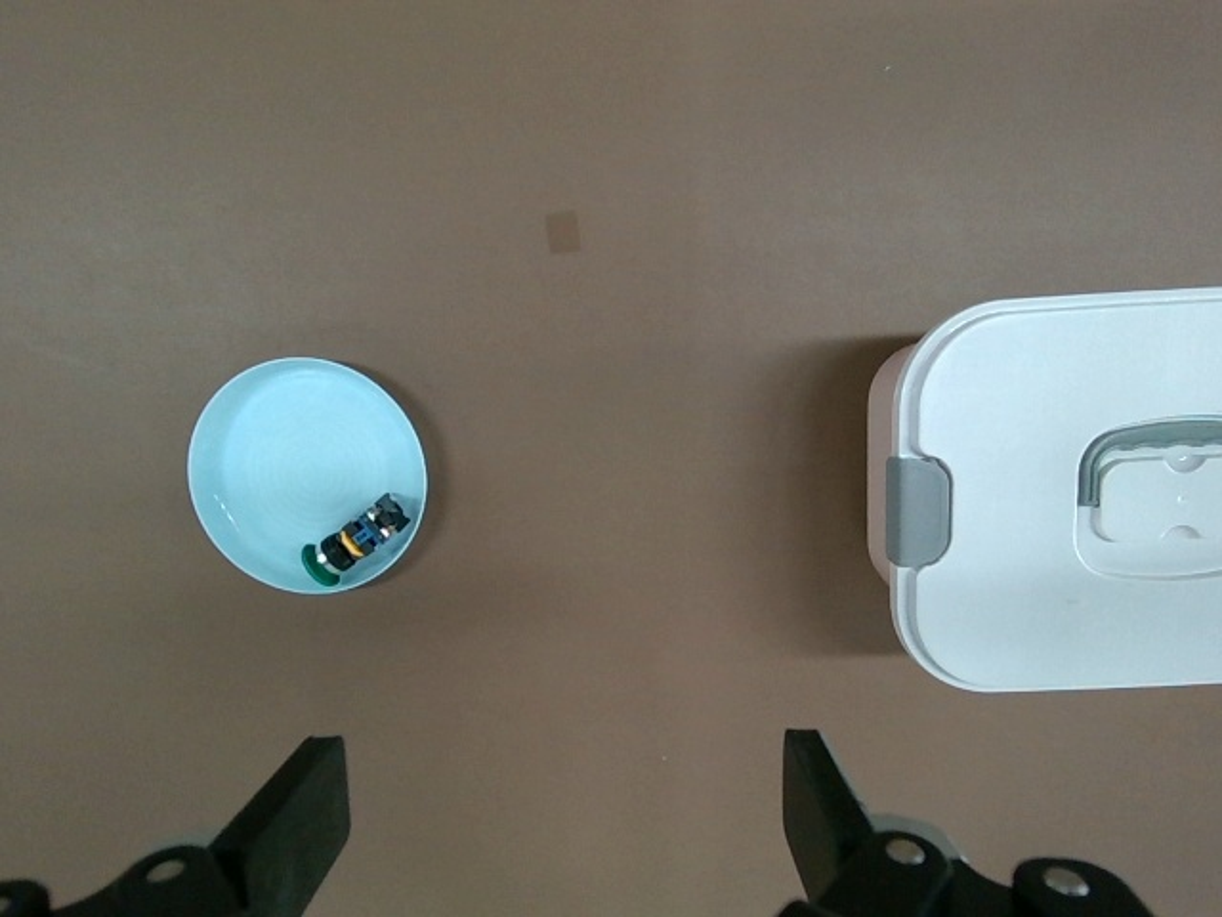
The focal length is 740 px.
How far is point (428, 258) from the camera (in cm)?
56.0
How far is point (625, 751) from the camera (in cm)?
62.0
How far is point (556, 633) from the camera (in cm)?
60.4
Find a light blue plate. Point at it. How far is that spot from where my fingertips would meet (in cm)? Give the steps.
Where the fingertips would meet: at (570, 746), depth ~ 16.4 cm
Light blue plate: at (302, 440), depth ~ 58.0 cm
Ahead = object depth - fingertip depth = 58.0 - 16.4 = 41.6 cm
Right of the fingertips ~ -23.7 cm
Down from the fingertips ~ -8.3 cm
Straight-line distance = sqrt(ahead**2 + right**2 + down**2) = sqrt(41.6**2 + (-23.7)**2 + (-8.3)**2) = 48.6 cm
